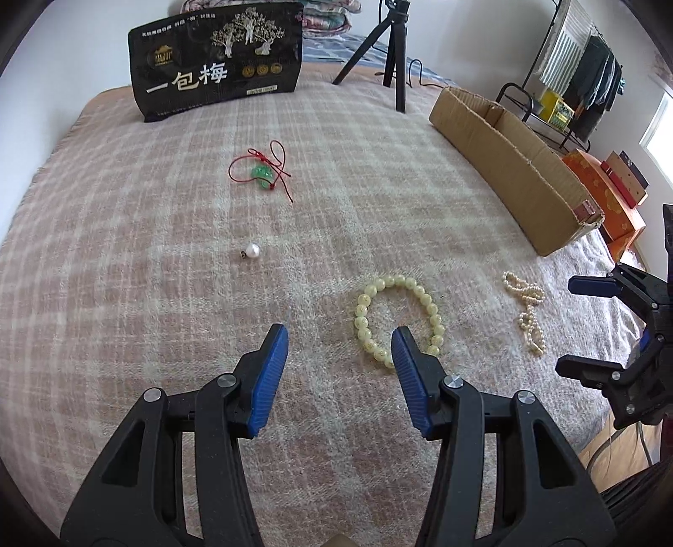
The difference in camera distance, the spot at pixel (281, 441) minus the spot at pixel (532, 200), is -9.8 cm.
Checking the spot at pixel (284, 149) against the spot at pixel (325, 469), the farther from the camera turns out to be the spot at pixel (284, 149).
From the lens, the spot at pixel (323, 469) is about 10.1 cm away.
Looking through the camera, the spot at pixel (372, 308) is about 15.4 cm away.
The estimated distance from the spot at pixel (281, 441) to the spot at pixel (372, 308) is 9.3 cm.
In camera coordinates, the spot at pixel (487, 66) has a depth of 134.1 cm.
